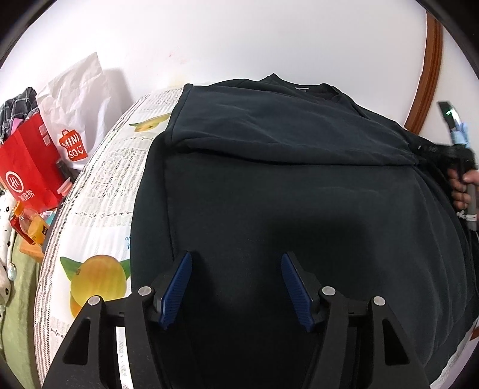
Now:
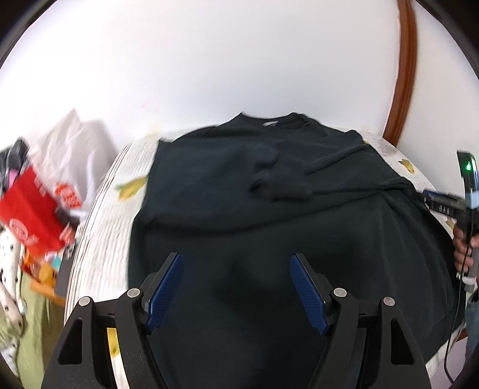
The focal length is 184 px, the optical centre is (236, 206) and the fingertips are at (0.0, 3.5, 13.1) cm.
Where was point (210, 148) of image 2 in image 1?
[243, 95]
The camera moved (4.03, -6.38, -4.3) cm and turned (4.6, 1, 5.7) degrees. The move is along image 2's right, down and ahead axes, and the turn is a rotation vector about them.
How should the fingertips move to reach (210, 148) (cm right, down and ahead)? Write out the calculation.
In image 1: (243, 95)
Lens distortion: too large to triangulate
Estimated depth ≈ 34.6 cm
Right of the camera ≈ -5.2 cm
Down from the camera ≈ -11.4 cm
From the fingertips = (right, down, depth) − fingertips = (-5.2, -11.4, 34.6) − (0.0, 3.5, 13.1) = (-5.2, -14.9, 21.5) cm
If I closed now, would that point be between the fingertips? no
